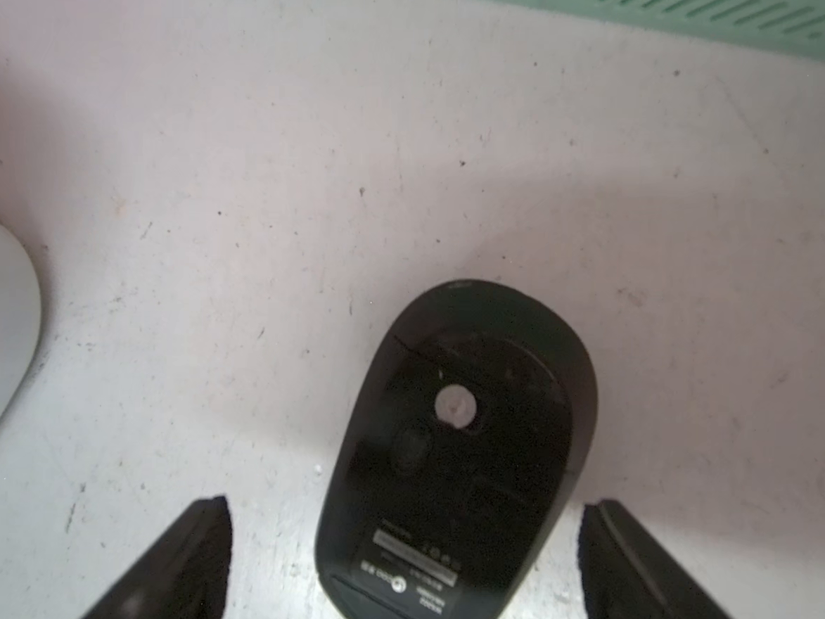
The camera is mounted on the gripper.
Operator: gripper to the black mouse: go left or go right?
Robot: Right
